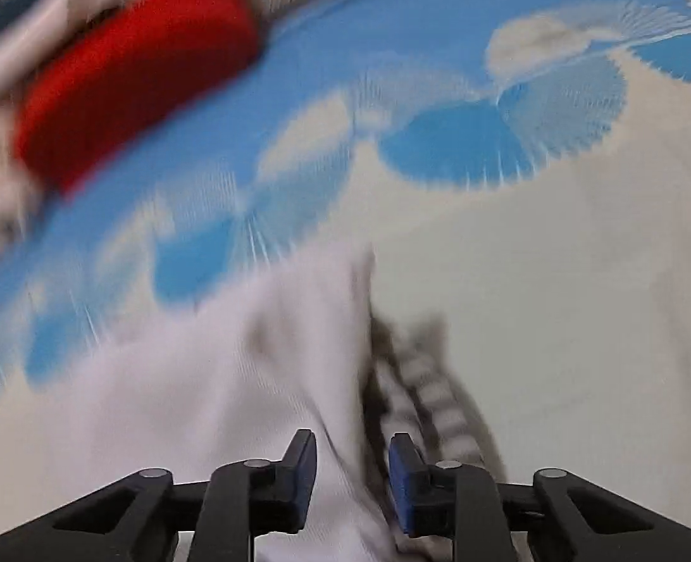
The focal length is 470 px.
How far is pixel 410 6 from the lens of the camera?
2.370 ft

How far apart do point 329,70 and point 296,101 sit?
78 mm

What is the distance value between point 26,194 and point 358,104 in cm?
84.5

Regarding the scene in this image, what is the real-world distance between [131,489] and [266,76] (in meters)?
0.836

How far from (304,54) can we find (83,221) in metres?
0.512

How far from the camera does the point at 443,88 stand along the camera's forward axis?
495mm

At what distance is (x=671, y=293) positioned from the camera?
0.234m

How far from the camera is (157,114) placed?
0.889 m

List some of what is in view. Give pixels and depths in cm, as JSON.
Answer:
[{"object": "cream-and-blue patterned bedspread", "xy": [642, 287], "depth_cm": 24.7}]

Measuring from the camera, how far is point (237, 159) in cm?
62.4

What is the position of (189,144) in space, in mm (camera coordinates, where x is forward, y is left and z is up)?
(761, 265, 238)

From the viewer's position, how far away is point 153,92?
0.845 metres

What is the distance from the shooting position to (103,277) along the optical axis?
615 millimetres

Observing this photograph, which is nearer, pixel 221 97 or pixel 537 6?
pixel 537 6

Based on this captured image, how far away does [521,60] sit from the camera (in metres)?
0.468

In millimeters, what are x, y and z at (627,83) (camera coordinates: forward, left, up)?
(368, -265, 198)

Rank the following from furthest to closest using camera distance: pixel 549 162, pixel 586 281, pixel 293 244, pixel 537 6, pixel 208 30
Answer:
pixel 208 30
pixel 537 6
pixel 293 244
pixel 549 162
pixel 586 281

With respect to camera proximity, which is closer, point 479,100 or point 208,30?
point 479,100
